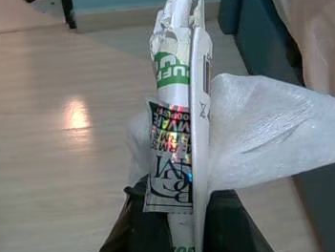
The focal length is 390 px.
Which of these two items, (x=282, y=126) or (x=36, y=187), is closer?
(x=282, y=126)

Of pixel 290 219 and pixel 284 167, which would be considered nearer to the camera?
pixel 284 167

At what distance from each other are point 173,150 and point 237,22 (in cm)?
104.6

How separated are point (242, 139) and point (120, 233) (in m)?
0.039

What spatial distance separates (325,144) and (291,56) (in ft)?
2.350

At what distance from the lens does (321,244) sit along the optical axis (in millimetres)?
765

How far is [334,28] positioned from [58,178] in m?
0.598

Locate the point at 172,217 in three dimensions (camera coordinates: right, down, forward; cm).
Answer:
(0.1, 1.7, 7.2)

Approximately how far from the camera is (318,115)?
100mm

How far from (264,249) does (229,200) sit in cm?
1.2

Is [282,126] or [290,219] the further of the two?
[290,219]

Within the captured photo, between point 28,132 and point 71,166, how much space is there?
0.474 feet

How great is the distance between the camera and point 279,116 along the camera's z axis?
98 millimetres

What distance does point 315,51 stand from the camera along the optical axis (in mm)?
626

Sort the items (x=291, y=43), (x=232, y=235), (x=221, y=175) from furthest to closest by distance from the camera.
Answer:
1. (x=291, y=43)
2. (x=221, y=175)
3. (x=232, y=235)

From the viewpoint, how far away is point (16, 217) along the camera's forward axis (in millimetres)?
788

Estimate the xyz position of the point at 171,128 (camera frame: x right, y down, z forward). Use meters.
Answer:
(0.001, 0.000, 0.074)

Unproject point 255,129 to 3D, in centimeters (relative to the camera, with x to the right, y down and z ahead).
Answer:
(2.1, 0.1, 9.4)

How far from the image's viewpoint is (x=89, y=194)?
0.820 meters

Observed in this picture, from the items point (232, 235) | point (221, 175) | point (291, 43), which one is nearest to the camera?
point (232, 235)

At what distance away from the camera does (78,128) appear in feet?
3.003

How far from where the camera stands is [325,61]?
23.56 inches

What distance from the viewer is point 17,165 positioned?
0.850 metres
